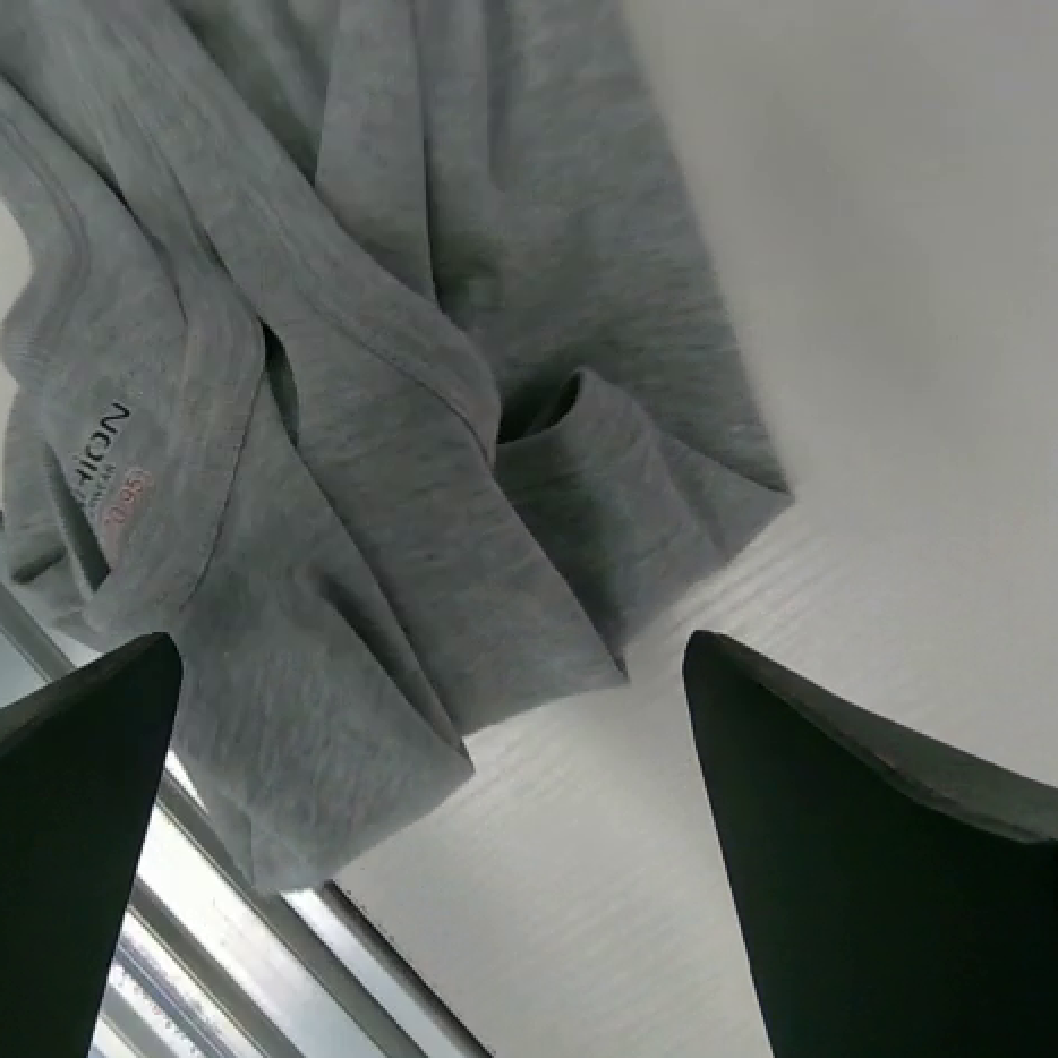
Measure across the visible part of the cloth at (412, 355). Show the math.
Physical size: about 17.2 cm
Opposite edges: (8, 462), (712, 277)
Size in the image = sqrt((712 - 8)^2 + (462 - 277)^2) = 728 px
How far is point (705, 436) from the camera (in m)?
0.21
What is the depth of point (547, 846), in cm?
23.3
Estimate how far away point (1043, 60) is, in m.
0.19
